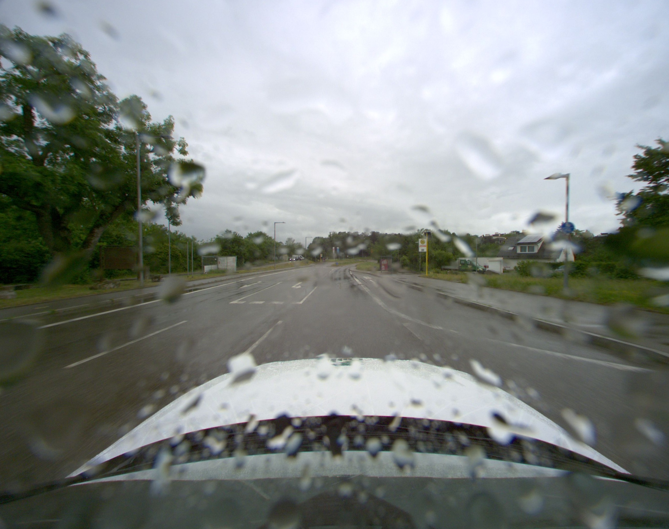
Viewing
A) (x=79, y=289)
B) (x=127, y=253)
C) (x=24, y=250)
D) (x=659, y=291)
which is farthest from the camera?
(x=24, y=250)

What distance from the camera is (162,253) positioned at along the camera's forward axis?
3165cm

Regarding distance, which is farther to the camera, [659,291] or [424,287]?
[424,287]

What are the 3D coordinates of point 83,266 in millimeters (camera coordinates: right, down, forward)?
(-14250, 220, 13962)

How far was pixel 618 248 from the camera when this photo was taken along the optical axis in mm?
21217

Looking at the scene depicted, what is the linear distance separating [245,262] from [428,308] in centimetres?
4887

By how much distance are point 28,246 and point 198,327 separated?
27.5m

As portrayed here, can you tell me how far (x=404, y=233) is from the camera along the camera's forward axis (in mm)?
58976

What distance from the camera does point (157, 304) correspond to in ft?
28.2

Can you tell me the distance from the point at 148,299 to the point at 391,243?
2806 inches

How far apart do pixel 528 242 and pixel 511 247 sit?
3350 millimetres

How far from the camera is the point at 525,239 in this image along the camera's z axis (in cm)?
4706

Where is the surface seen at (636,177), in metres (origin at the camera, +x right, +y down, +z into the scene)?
(16.11, -4.56, 13.58)

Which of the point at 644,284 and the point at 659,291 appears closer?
the point at 659,291

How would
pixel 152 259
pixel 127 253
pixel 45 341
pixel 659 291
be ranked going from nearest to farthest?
pixel 45 341
pixel 659 291
pixel 127 253
pixel 152 259

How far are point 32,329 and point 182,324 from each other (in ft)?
10.0

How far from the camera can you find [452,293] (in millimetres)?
10110

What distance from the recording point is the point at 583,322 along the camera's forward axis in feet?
16.4

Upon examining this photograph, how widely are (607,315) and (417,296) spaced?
549 cm

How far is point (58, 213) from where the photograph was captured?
14470 mm

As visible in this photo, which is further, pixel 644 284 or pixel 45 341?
pixel 644 284

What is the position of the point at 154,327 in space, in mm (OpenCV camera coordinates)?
(-4187, 1451, 5682)

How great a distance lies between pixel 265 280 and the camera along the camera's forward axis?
62.4ft
